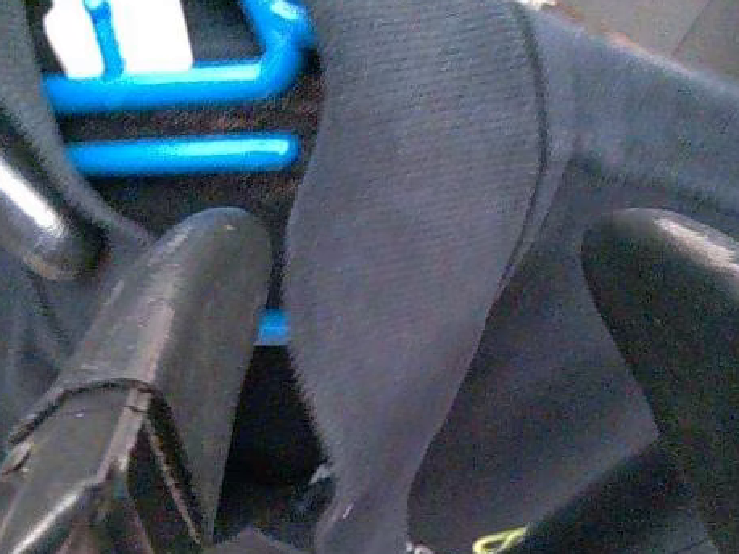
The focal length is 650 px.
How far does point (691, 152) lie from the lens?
120mm

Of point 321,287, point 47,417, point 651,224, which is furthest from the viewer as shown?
point 321,287

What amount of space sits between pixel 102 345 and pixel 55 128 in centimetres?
7.6

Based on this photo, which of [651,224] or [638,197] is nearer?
[651,224]

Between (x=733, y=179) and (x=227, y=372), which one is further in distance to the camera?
(x=733, y=179)

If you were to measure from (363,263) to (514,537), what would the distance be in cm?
12.2

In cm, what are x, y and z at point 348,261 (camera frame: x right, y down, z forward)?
(-0.4, -0.2, 10.9)

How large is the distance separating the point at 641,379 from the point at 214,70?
0.089 m

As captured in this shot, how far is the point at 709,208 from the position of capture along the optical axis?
0.113m

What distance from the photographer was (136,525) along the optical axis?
0.192 ft

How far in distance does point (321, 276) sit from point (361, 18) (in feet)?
0.134

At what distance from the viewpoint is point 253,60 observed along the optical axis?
0.120 meters

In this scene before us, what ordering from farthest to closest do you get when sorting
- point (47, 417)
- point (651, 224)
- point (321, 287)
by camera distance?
point (321, 287) → point (651, 224) → point (47, 417)

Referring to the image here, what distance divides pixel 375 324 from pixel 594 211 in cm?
4.6

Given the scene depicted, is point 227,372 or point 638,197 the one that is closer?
point 227,372

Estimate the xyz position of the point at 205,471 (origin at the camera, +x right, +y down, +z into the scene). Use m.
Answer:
(-0.018, 0.021, 0.070)

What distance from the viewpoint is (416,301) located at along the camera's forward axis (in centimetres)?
11.4

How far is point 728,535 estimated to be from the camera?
70mm

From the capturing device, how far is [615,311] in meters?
0.096

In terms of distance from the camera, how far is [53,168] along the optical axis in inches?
4.87

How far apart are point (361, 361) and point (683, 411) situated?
5.4cm

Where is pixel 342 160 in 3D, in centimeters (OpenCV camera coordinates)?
(-0.4, -1.9, 10.8)

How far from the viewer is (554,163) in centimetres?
11.3
